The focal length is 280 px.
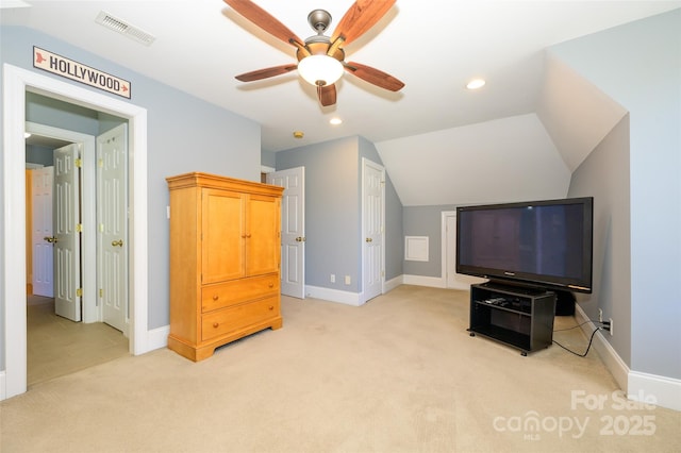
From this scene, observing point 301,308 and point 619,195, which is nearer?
point 619,195

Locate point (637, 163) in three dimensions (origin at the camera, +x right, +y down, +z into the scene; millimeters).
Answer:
(1893, -403, 1796)

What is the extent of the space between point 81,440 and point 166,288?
4.32ft

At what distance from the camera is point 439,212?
5098 mm

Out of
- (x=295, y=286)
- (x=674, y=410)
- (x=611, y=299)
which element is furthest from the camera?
(x=295, y=286)

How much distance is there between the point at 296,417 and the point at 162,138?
8.38 feet

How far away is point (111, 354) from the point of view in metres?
2.44

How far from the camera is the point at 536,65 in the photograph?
91.4 inches

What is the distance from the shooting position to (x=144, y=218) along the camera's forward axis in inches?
97.6

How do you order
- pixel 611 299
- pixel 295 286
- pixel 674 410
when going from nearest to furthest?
pixel 674 410
pixel 611 299
pixel 295 286

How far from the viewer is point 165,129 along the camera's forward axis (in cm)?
262

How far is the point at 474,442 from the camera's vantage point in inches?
57.2

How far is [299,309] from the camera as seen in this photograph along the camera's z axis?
3.78 metres

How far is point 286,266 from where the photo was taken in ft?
15.2

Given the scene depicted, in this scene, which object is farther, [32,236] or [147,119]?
[32,236]

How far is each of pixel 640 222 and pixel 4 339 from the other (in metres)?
4.11

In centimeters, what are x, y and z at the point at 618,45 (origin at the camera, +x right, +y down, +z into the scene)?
(184, -120, 187)

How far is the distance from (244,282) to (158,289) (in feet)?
2.47

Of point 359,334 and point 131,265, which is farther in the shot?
point 359,334

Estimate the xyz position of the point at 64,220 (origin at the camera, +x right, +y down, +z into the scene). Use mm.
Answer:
(-3260, -69, 3332)

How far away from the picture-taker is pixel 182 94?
276 centimetres

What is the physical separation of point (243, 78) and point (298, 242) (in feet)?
9.48

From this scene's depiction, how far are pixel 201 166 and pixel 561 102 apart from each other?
136 inches
